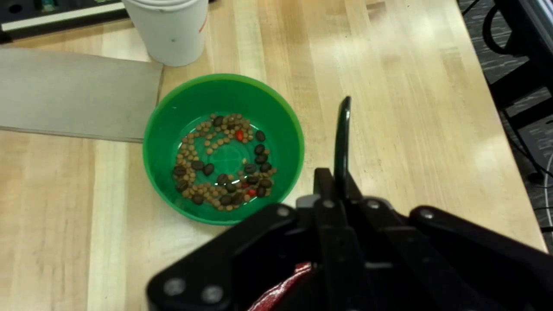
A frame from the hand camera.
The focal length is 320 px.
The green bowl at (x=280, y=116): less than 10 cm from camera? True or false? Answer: false
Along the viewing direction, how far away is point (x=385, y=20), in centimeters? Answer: around 37.7 cm
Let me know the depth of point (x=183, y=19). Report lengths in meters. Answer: around 0.251 m
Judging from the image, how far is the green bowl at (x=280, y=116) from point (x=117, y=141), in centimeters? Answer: around 15.0 cm
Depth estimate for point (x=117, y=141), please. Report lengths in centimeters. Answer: around 28.7 cm
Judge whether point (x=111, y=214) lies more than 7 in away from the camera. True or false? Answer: true
